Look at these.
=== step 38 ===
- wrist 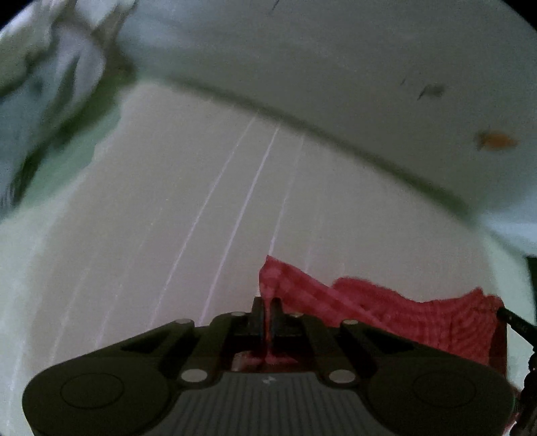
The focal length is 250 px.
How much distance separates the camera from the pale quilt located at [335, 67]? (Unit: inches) Looks like 9.4 inches.
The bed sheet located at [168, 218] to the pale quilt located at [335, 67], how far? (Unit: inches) They're about 9.9 inches apart.
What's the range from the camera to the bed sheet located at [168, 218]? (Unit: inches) 9.0 inches from the camera.
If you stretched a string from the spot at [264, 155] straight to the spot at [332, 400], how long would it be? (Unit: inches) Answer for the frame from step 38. About 11.6 inches.
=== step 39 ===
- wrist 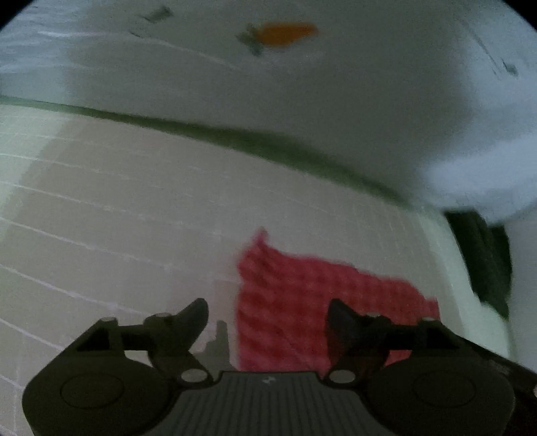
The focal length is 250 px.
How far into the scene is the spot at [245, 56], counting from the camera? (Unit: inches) Looks like 7.7 inches.
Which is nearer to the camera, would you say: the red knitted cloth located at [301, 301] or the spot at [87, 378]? The spot at [87, 378].
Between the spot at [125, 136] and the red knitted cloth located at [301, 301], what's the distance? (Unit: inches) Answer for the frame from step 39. Straight line: 11.8 inches.
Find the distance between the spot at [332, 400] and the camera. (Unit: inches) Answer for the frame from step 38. Close to 1.9 inches.
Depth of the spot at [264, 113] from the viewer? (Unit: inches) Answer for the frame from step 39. Around 10.7 inches.
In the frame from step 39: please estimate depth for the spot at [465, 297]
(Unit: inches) Looks like 15.2 inches.
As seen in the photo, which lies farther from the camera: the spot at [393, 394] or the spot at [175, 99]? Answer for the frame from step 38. That's the spot at [175, 99].
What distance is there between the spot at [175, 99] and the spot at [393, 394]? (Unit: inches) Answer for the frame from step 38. Approximately 16.3 inches.
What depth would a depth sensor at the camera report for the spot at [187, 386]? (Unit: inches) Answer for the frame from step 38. 2.1 inches from the camera.
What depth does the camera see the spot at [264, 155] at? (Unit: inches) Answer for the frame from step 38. It's roughly 12.1 inches from the lens.
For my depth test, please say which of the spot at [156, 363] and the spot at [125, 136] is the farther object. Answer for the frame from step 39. The spot at [125, 136], by depth.
